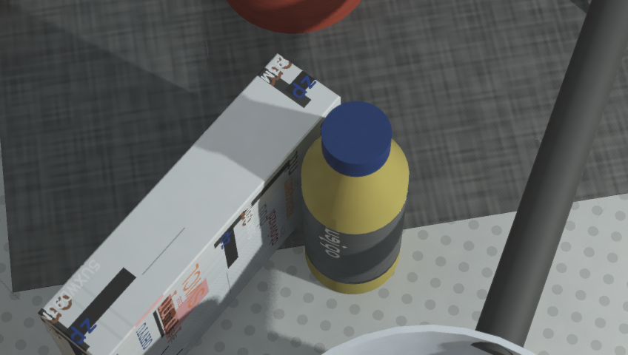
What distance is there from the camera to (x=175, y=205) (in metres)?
0.61

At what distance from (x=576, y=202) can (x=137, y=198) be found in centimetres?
23.0

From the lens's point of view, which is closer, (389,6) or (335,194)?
(335,194)

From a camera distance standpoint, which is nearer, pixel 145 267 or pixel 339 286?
pixel 145 267

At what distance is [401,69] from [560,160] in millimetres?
166

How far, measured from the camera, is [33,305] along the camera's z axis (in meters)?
0.69

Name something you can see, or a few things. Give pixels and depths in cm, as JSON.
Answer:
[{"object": "bottle", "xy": [354, 200], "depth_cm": 59.2}]

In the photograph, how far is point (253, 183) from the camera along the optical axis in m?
0.61

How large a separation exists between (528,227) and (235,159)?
13.5cm

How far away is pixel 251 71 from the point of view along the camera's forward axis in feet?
2.43

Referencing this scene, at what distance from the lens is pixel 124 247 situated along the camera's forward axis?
601 millimetres

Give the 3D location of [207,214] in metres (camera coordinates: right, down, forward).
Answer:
(-0.048, 0.016, 0.607)

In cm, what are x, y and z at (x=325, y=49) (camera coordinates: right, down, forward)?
(0.6, -7.1, 74.7)

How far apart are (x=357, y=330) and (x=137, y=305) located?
0.14m

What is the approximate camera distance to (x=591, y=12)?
24.29 inches

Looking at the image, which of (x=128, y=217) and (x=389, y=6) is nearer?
(x=128, y=217)

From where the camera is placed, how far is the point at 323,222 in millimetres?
614

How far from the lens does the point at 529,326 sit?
1.922ft
